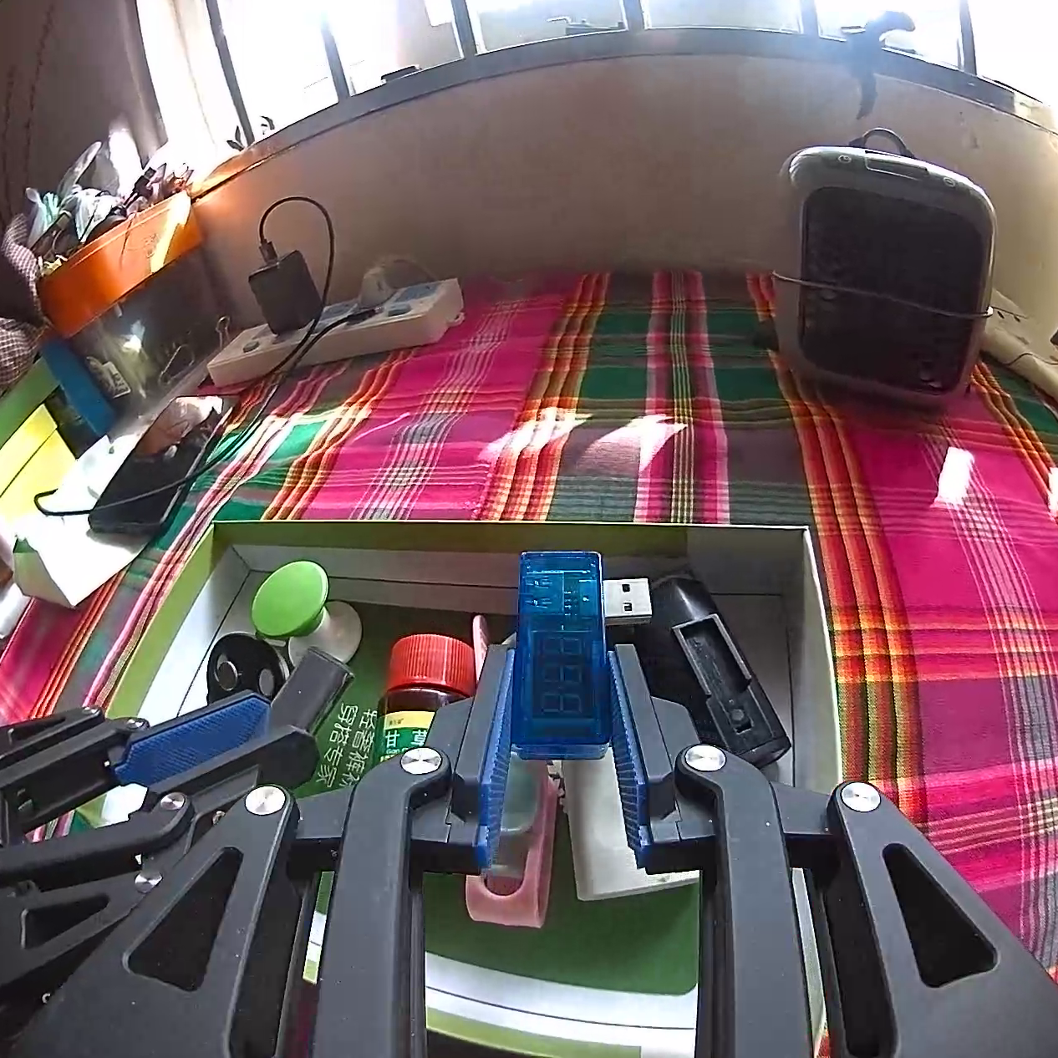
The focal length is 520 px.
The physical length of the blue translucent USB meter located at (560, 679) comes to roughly 2 inches.
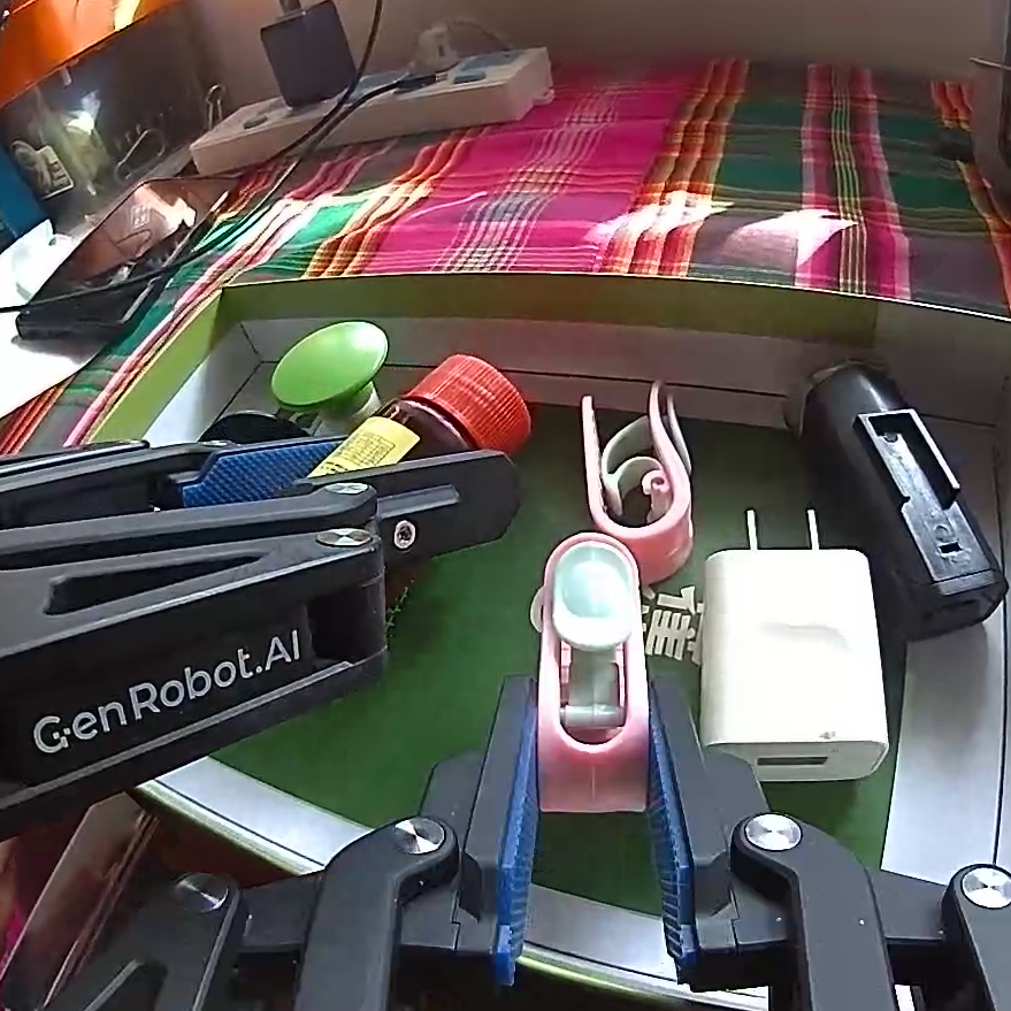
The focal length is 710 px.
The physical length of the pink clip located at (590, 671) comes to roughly 2 inches.
